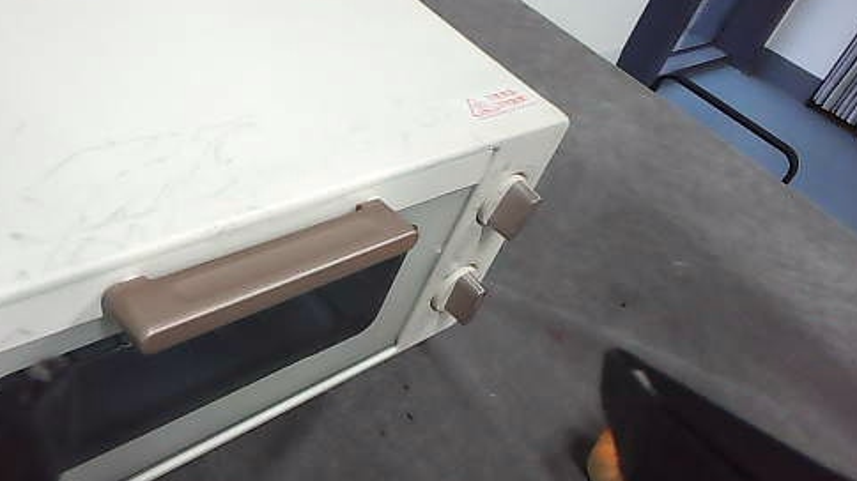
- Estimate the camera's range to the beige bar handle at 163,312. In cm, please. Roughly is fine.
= 28
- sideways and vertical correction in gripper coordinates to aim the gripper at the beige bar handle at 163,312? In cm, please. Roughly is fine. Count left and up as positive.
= +6, -7
